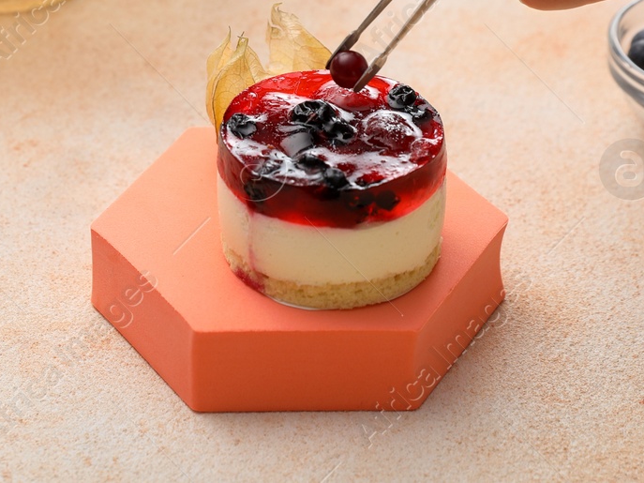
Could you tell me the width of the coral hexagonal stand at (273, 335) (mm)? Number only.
132

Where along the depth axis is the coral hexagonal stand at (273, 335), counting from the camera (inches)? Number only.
27.6

